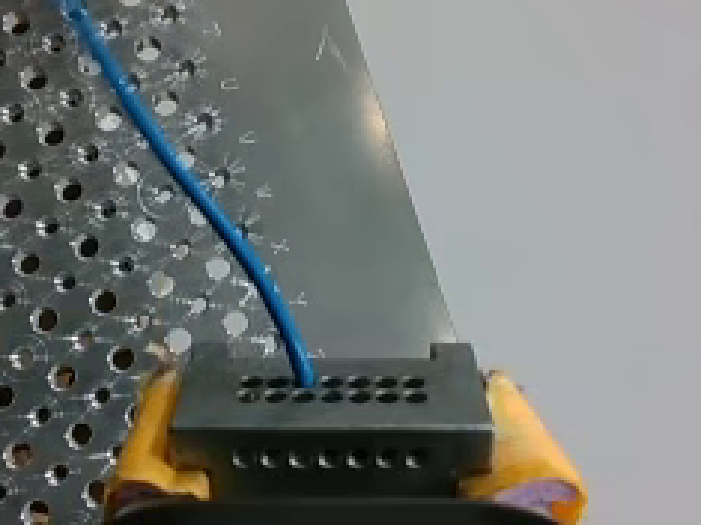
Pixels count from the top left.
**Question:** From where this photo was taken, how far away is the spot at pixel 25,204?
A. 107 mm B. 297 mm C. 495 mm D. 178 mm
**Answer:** B

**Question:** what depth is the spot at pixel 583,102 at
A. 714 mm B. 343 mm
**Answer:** B

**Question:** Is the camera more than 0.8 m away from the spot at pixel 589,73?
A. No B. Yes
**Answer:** A

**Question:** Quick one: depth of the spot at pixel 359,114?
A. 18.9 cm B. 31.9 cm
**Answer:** B

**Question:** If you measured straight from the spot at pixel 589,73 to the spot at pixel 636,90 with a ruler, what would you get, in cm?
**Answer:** 2.0 cm

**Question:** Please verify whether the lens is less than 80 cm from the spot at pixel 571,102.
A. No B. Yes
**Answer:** B

